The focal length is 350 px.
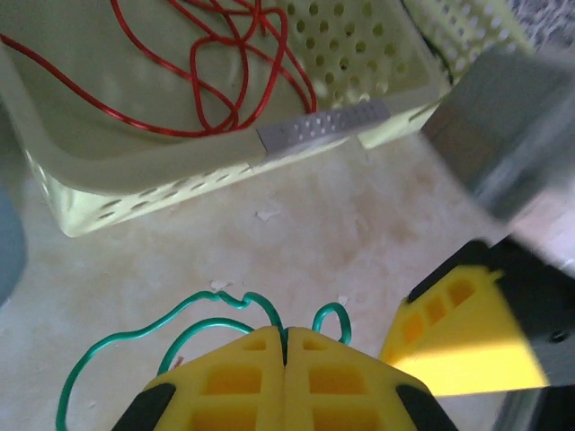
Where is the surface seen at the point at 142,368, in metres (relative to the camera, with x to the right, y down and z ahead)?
(-0.061, 0.065, 0.153)

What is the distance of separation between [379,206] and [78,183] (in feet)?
0.730

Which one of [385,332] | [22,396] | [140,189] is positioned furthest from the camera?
[385,332]

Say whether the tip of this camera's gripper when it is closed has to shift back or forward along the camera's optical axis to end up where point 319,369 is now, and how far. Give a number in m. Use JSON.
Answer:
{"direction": "back", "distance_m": 0.022}

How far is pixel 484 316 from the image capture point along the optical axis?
11.2cm

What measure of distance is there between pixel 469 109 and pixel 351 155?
206 millimetres

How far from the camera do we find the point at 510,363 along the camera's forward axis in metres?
0.114

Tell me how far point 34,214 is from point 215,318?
92 millimetres

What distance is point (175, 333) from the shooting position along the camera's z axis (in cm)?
16.4

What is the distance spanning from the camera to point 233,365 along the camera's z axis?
0.072 metres

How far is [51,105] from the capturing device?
0.166 meters

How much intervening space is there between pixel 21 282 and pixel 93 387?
5.2cm

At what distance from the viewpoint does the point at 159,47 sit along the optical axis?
20.9cm

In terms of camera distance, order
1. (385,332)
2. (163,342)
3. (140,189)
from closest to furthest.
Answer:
(140,189), (163,342), (385,332)

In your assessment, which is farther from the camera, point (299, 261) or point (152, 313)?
point (299, 261)

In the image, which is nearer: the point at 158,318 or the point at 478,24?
the point at 158,318

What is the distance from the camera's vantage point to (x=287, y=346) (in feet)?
0.262

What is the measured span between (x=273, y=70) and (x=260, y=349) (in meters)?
0.132

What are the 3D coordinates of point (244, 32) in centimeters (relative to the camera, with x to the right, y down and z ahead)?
(-2.6, -13.2, 25.0)

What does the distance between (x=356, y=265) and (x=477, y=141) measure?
180mm

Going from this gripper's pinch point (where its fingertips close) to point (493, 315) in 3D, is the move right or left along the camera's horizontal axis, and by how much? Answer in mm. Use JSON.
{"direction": "right", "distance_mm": 66}

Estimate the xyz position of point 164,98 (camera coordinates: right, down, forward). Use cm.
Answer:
(-6.6, -6.8, 20.0)

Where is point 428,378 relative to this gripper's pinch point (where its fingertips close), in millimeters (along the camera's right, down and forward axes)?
(53, 25, 35)

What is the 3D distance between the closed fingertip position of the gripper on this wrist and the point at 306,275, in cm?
12.1

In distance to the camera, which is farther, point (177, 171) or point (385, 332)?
point (385, 332)

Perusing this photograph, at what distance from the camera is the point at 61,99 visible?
16.9cm

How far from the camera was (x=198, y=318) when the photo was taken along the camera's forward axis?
0.566 ft
